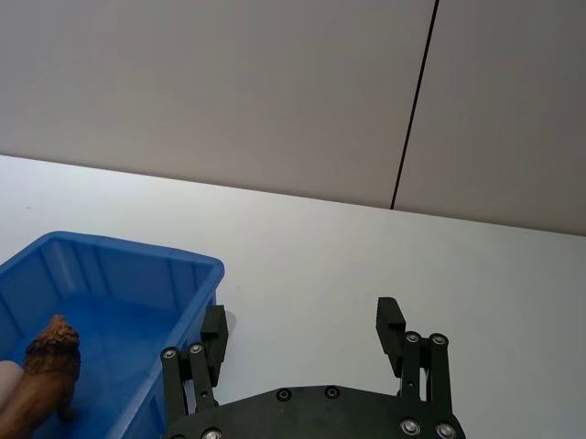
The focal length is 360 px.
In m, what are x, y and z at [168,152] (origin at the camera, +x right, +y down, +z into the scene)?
(-0.196, -0.108, 0.574)

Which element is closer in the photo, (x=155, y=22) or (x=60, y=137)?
(x=155, y=22)

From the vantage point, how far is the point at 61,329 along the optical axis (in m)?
0.254

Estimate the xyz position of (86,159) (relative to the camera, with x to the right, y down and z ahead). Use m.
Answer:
(-0.349, -0.103, 0.609)

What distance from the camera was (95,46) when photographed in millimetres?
504

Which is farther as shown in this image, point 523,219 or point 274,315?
point 523,219

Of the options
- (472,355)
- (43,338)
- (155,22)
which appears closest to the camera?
(43,338)

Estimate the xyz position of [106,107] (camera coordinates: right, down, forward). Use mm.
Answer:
(-285, -173, 551)

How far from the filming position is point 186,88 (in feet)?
1.686

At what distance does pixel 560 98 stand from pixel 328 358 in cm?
40.6

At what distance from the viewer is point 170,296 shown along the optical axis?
1.129 ft

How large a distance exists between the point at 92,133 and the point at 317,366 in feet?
1.676

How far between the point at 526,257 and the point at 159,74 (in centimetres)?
55.5

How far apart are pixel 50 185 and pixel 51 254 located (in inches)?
10.95

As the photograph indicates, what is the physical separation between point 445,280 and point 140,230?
1.261 ft

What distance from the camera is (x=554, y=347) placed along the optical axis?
0.346 m

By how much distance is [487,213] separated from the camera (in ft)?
1.717

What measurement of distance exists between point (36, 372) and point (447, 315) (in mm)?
361

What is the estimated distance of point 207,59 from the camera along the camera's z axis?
1.600ft

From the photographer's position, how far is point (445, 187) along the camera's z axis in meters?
0.514

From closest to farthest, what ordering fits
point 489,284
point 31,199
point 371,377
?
1. point 371,377
2. point 489,284
3. point 31,199

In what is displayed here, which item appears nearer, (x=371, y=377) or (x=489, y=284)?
(x=371, y=377)

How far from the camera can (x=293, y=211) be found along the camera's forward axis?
52.3 centimetres
